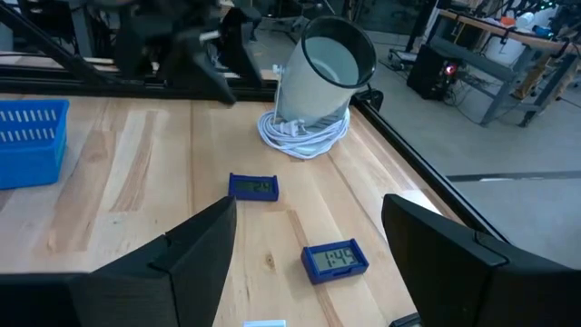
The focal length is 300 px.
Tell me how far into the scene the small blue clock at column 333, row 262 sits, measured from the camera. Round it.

I'd estimate 0.30 metres.

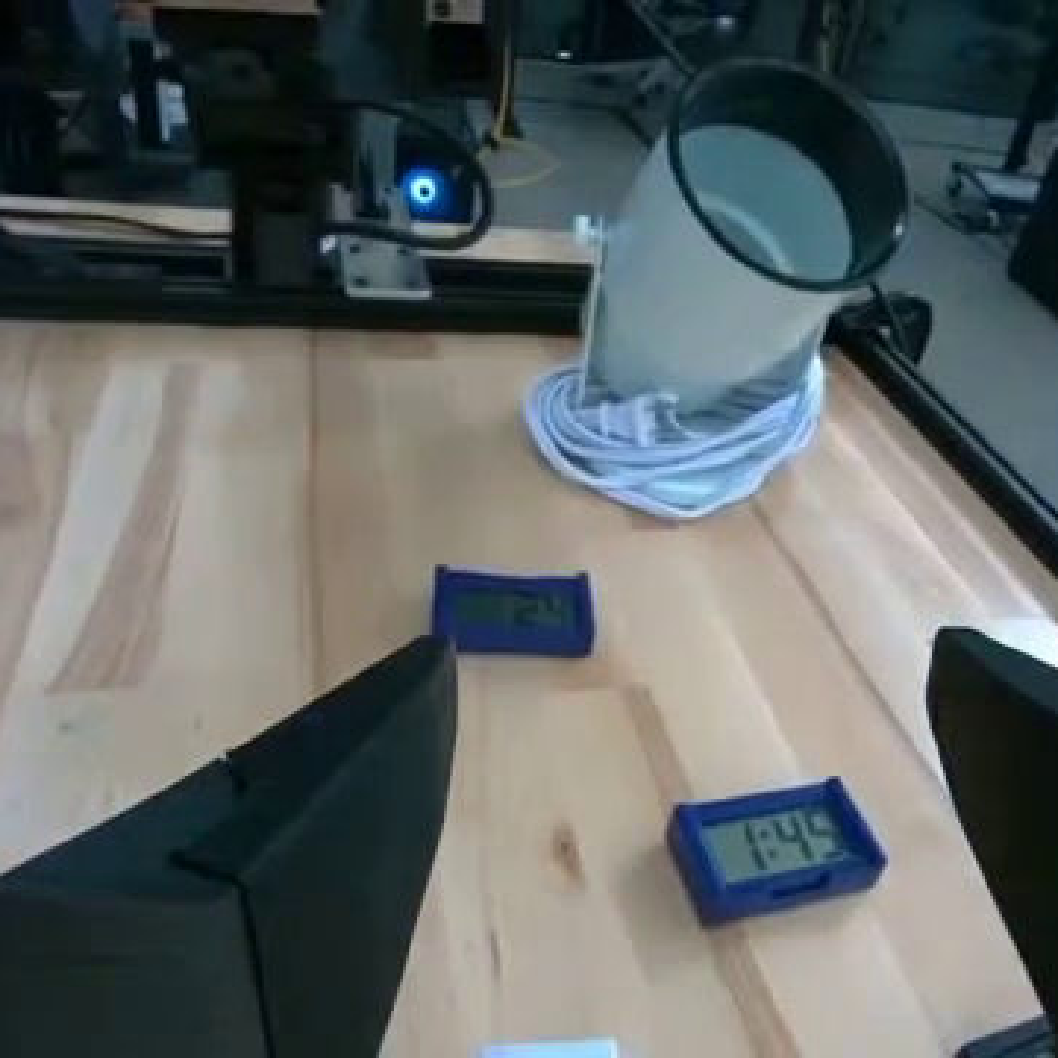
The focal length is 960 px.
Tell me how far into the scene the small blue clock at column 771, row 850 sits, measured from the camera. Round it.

I'd estimate 0.30 metres.

